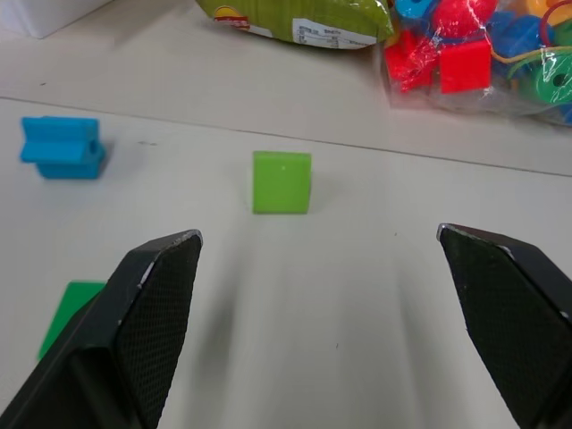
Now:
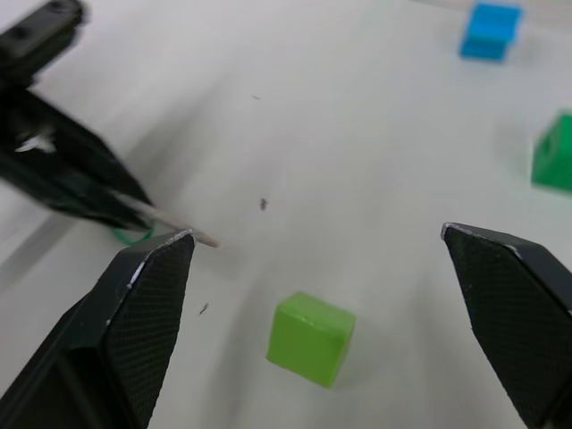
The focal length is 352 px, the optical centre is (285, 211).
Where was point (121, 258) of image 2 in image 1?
on the gripper
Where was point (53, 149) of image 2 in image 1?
out of view
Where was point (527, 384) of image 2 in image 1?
on the gripper
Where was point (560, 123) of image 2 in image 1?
hidden
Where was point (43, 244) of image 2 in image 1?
out of view
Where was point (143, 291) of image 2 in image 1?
on the gripper
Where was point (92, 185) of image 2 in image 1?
out of view
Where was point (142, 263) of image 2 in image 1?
on the gripper
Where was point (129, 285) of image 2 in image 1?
on the gripper
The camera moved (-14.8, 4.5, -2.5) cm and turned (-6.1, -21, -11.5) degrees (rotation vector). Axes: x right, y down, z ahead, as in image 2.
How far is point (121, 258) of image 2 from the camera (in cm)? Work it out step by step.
Match in image 1: it moves with the camera, so can't triangulate
Depth: about 7.2 cm
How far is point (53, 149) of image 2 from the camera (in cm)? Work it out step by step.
Match in image 1: out of view, so can't triangulate
Depth: about 15.5 cm
